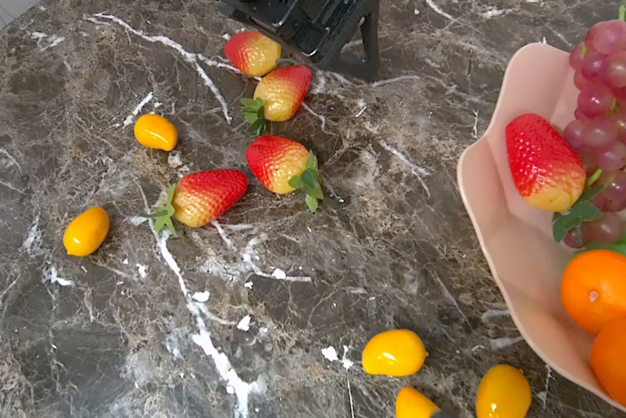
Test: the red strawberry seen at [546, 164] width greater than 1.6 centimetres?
Yep
